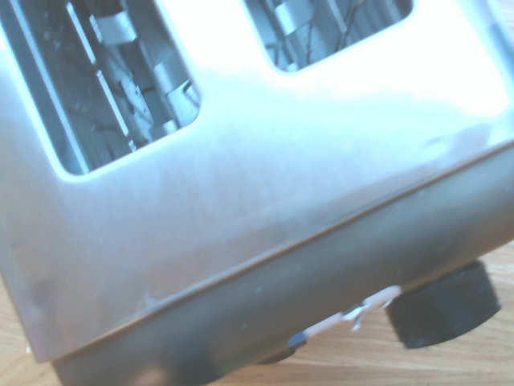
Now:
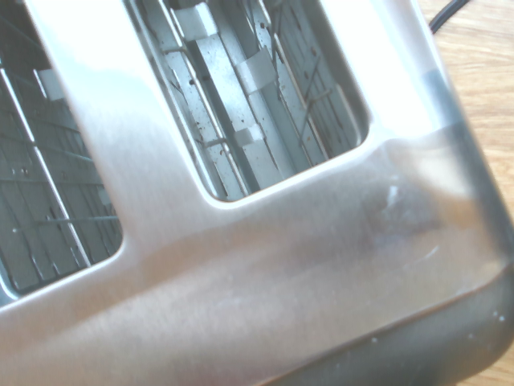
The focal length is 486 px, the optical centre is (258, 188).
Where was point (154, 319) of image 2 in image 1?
[226, 173]
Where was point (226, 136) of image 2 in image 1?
hidden
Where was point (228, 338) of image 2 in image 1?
[291, 189]
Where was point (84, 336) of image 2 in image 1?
[165, 188]
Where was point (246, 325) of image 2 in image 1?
[307, 177]
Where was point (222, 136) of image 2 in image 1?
hidden
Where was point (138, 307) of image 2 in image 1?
[212, 162]
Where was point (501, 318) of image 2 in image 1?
out of view
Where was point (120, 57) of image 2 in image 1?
out of view
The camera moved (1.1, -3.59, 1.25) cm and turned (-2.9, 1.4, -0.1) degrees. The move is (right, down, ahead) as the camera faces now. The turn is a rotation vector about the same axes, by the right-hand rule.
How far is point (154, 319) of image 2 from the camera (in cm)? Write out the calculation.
Match in image 1: (226, 173)
Lens distortion: small
Corrected for the turn = (226, 173) rotated by (2.9, -1.4, 0.1) degrees = (214, 148)
Parallax in y = 148 − 319 = -171 px
Pixels from centre = 148 − 188 = -40 px
Depth = (focal length × move down − pixels from centre × move ahead) / parallax = (486 × (-3.59) − (-40) × 1.25) / (-171) = (-1744.74 − (-50)) / (-171) = -1694.74 / (-171) = 9.9 cm
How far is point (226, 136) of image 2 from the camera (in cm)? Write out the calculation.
Match in image 1: hidden, so can't triangulate
Depth by eye ≈ 25.5 cm
